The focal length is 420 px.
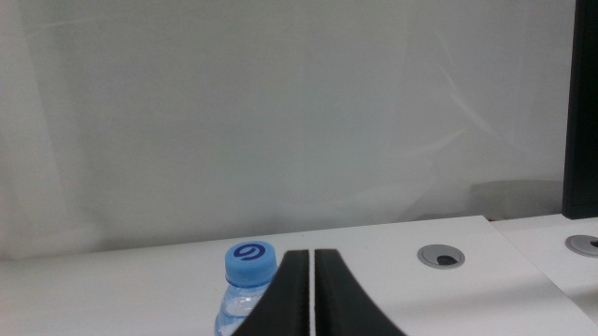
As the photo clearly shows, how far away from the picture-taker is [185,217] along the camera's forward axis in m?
0.612

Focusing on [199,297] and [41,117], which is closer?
[199,297]

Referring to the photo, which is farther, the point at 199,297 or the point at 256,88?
the point at 256,88

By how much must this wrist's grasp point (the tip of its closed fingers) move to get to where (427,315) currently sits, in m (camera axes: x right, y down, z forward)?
(0.131, 0.116, 0.316)

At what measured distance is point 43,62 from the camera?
1.709 feet

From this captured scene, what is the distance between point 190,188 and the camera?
1.961ft

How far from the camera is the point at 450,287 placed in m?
0.477

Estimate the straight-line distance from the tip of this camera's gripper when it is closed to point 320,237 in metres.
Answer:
0.497

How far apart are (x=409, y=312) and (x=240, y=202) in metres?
0.282

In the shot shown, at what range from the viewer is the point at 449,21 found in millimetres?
556

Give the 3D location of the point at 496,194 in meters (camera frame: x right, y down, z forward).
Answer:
(0.315, 0.038, 0.655)

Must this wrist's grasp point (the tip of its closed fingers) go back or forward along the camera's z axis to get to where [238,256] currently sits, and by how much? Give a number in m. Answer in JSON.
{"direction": "forward", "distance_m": 0.146}

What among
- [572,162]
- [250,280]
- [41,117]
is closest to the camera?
[250,280]

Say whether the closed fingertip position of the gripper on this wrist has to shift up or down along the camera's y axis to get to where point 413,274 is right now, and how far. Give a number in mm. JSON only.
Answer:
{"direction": "down", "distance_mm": 93}

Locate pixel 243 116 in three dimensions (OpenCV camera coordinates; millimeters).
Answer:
(-66, -73, 567)

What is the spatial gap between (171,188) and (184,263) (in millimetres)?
107

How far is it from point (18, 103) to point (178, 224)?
0.844ft

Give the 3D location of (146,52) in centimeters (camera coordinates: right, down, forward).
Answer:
(-18.2, -14.6, 52.6)

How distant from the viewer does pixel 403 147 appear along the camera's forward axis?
61.2 cm

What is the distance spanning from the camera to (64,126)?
551 mm

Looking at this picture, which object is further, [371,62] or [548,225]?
[548,225]

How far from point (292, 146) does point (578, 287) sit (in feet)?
1.227

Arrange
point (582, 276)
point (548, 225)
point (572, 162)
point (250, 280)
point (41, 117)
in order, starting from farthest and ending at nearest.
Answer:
point (548, 225) → point (41, 117) → point (582, 276) → point (572, 162) → point (250, 280)

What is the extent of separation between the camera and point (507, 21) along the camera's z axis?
0.567 meters

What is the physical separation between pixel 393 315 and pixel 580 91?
27.4cm

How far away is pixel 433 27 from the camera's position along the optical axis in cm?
55.6

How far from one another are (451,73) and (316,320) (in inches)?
21.87
